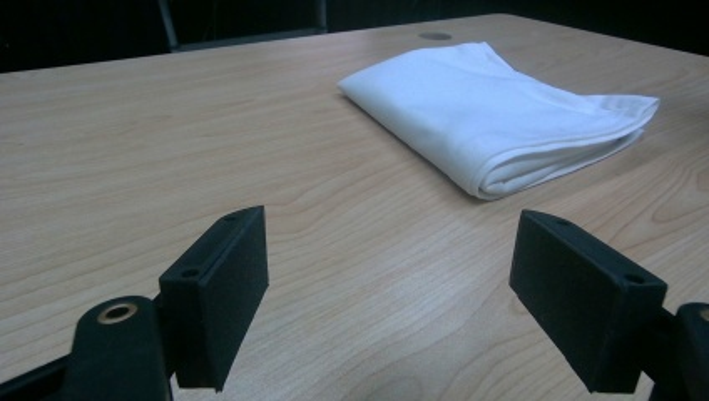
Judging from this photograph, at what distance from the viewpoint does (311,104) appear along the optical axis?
1.063 feet

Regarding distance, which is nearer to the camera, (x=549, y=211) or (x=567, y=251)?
(x=567, y=251)

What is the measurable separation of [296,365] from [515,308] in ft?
0.305

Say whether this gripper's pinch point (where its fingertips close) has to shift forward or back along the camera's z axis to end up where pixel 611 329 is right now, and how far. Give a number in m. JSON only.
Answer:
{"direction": "back", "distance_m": 0.048}

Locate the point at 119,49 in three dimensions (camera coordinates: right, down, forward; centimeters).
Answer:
(-97.0, -62.7, 148.5)

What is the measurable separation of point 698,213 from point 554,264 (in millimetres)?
197

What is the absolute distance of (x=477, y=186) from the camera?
0.199 metres

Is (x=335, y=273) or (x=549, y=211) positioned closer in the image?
(x=335, y=273)

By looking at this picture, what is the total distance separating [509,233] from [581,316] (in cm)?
12.3

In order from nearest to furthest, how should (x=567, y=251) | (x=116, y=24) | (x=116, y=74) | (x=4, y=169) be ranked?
(x=567, y=251) → (x=4, y=169) → (x=116, y=74) → (x=116, y=24)

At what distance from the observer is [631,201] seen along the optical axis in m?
0.215

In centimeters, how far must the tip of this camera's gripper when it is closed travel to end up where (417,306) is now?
5.7

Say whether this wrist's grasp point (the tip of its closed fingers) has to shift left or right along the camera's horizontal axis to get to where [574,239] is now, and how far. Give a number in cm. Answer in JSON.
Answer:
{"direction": "right", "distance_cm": 3.9}

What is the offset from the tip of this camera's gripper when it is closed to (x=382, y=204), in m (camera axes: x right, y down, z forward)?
(0.006, -0.005, 0.096)

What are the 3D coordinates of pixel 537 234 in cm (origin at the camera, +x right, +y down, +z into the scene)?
(4.4, 0.8, 8.8)

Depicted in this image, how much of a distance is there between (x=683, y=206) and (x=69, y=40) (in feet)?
6.135

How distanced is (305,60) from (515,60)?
0.840 ft

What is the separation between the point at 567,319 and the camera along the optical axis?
0.077 m

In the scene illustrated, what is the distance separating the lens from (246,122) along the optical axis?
11.55 inches

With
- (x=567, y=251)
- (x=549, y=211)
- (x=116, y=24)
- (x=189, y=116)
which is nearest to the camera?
(x=567, y=251)

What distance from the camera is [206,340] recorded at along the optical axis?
0.066 m

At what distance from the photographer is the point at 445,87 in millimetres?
287

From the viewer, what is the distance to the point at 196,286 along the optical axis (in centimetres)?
6.3

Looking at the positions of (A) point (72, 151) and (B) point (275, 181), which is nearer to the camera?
(B) point (275, 181)

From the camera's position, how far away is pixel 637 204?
21.3cm

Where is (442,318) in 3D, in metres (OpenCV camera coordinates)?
(0.036, 0.048, 0.149)

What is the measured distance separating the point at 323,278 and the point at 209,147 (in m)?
0.149
